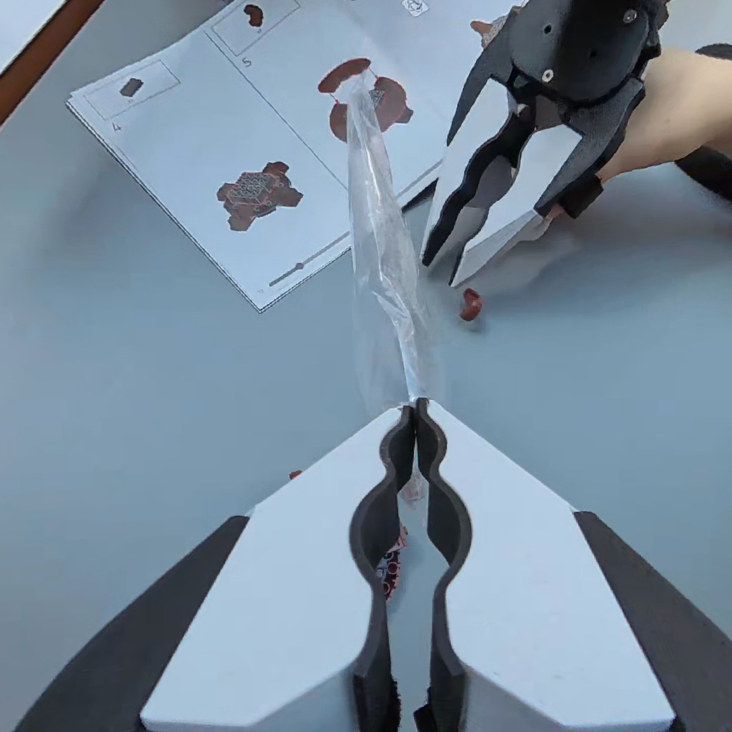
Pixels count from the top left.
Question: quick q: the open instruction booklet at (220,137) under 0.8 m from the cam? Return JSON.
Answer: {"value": true}

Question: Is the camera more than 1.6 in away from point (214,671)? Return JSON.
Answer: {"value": true}

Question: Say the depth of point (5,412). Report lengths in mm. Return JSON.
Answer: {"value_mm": 315}

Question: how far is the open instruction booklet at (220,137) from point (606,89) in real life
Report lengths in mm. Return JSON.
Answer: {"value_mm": 232}

